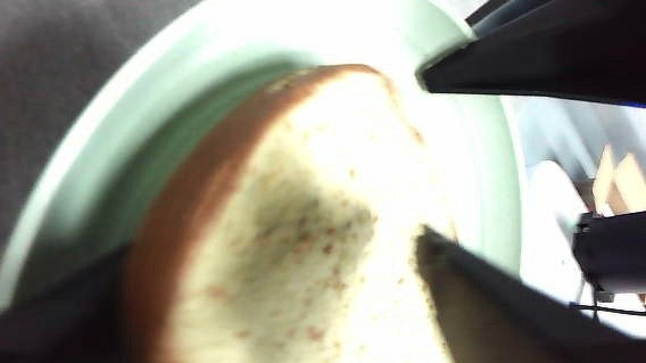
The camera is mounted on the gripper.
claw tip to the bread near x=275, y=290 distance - 2.9 cm.
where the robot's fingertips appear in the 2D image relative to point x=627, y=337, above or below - Above.
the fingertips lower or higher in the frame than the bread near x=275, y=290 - Higher.
